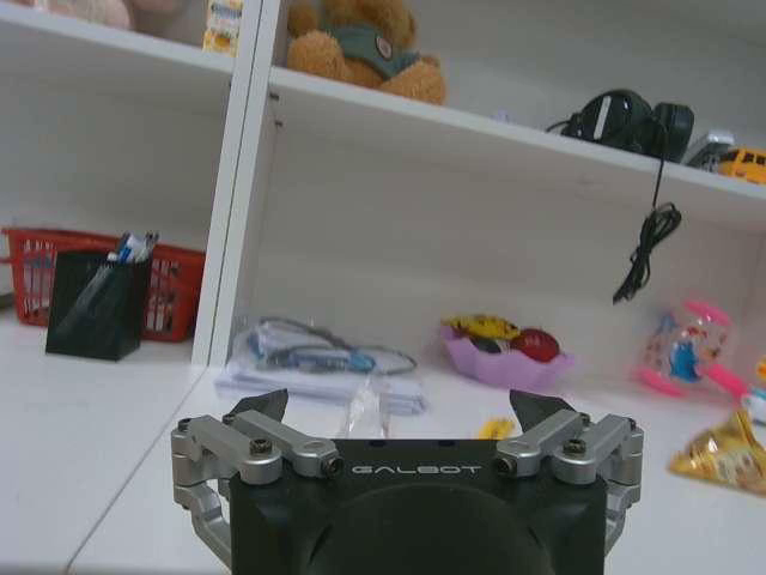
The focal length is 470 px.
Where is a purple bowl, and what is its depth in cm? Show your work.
Pixel: (511, 370)
Endpoints: (447, 350), (557, 376)
Apparent size = √((557 − 447)² + (376 − 350)²) = 113 px
Real size ≈ 16.1 cm
Distance from the camera = focal length × real size ÷ apparent size = 470 × 16.1 ÷ 113 = 67.0 cm
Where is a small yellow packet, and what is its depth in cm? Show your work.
Pixel: (727, 455)
Endpoints: (716, 482), (735, 413)
Apparent size = √((735 − 716)² + (482 − 413)²) = 72 px
Real size ≈ 7.1 cm
Distance from the camera = focal length × real size ÷ apparent size = 470 × 7.1 ÷ 72 = 46.3 cm
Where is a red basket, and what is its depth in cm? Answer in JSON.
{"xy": [176, 268], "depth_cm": 58.0}
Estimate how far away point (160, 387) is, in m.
0.447
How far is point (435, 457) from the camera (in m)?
0.131
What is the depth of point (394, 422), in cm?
47.4
